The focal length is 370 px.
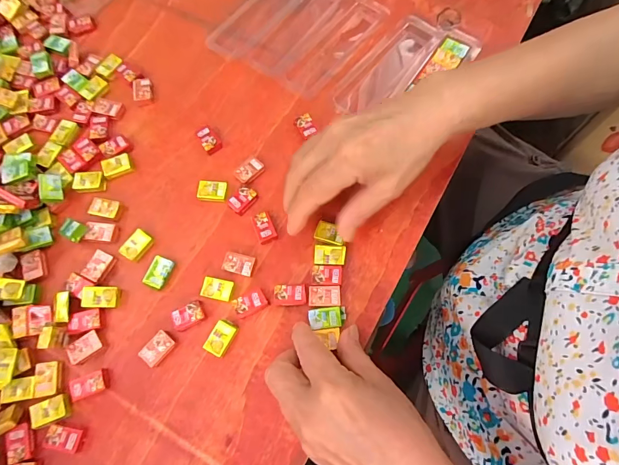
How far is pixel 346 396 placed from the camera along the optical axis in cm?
20.8

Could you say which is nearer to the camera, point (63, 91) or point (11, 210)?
point (11, 210)

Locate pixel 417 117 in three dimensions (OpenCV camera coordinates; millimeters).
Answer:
(76, -79, 256)

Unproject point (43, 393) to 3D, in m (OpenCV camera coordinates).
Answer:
(-0.203, 0.124, 0.286)

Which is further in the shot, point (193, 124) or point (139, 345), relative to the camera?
point (193, 124)

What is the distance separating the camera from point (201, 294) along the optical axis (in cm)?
30.8

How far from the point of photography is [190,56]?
1.307ft

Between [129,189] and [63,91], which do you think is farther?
[63,91]

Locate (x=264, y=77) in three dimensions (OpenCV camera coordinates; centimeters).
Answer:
(-4.4, -15.2, 37.7)

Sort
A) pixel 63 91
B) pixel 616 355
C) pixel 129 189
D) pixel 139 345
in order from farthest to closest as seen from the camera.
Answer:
pixel 63 91
pixel 129 189
pixel 139 345
pixel 616 355

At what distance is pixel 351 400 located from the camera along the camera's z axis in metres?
0.21

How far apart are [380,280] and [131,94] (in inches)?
12.02

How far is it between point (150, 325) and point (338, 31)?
0.34 m

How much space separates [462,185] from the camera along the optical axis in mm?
448

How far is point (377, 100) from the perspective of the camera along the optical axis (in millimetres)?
366

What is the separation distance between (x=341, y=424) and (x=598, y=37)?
12.69 inches

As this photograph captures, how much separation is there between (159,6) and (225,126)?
17.5 centimetres

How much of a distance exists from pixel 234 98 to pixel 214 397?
0.28 m

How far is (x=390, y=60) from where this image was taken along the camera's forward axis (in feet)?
1.25

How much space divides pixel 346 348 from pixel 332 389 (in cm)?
5.7

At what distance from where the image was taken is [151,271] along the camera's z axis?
31.5cm

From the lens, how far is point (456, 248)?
448 millimetres

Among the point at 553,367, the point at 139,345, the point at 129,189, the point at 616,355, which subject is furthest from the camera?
the point at 129,189
